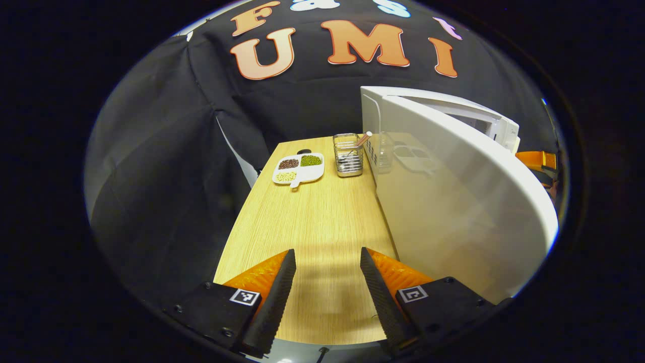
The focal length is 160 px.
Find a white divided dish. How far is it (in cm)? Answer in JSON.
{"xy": [310, 173], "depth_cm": 46.1}
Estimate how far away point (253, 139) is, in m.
0.83
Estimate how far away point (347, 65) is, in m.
0.48
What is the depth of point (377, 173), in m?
0.34
